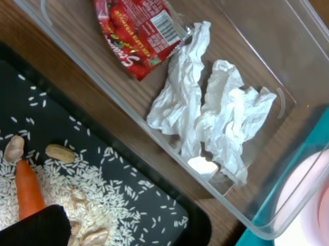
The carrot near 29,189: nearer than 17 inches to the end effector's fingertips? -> Yes.
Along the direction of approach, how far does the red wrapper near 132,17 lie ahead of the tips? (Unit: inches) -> 8.8
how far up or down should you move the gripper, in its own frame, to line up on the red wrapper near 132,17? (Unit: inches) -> up: 1.4
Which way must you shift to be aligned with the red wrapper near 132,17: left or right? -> left
